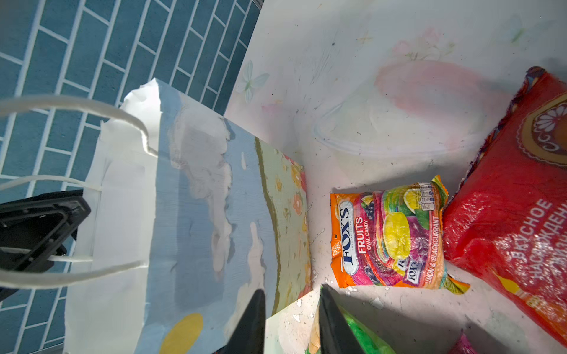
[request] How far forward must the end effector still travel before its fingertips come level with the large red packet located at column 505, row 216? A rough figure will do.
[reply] 0.08 metres from the fingertips.
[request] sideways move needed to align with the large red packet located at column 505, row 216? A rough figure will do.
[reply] 0.19 metres to the right, more or less.
